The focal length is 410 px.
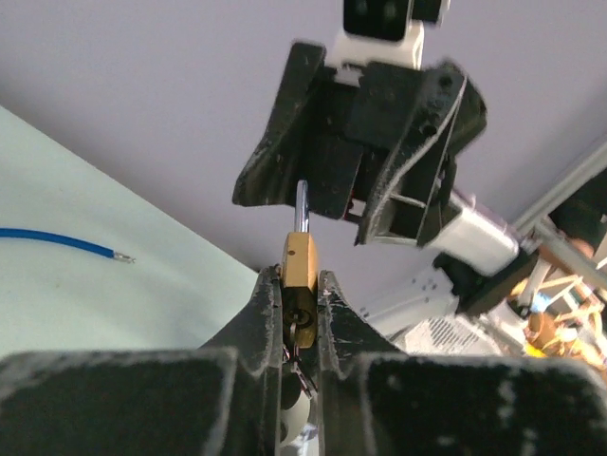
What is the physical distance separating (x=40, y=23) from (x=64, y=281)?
0.474 metres

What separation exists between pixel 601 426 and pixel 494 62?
735mm

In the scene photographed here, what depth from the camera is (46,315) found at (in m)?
0.504

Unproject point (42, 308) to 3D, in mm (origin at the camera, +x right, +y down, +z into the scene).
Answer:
(-325, 100, 508)

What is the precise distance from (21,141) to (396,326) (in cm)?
68.4

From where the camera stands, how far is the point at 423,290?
0.502 metres

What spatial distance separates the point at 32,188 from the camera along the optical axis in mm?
637

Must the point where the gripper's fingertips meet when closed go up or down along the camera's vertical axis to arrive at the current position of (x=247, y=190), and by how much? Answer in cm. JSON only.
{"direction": "up", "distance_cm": 3.7}

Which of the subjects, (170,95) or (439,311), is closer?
(439,311)

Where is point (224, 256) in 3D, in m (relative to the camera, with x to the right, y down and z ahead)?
(-0.154, 0.056, 0.800)

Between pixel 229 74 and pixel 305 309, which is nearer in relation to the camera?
pixel 305 309

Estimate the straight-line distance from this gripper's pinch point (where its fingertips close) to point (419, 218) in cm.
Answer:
11.6

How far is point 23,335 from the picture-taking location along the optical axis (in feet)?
1.543

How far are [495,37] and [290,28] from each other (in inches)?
12.82

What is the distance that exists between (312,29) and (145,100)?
1.075 ft

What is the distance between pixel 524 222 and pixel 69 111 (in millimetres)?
879

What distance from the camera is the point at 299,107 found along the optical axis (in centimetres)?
23.6

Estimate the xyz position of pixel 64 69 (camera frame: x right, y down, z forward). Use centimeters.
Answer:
(-43.4, -28.7, 74.0)

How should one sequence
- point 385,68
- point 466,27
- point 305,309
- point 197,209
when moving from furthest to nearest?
point 197,209 → point 466,27 → point 385,68 → point 305,309

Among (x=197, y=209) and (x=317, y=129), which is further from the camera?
(x=197, y=209)

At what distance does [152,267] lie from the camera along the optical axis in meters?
0.667

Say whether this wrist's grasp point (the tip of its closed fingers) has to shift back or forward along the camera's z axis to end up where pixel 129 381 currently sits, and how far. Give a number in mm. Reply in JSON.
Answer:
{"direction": "back", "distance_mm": 115}

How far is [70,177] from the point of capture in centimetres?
70.6

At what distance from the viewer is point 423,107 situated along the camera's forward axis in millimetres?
224

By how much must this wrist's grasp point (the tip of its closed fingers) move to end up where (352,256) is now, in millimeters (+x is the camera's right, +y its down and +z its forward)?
(101, 39, 700)

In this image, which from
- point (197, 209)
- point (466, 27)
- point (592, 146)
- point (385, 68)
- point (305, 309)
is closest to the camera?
point (305, 309)

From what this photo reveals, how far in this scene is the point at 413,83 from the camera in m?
0.240
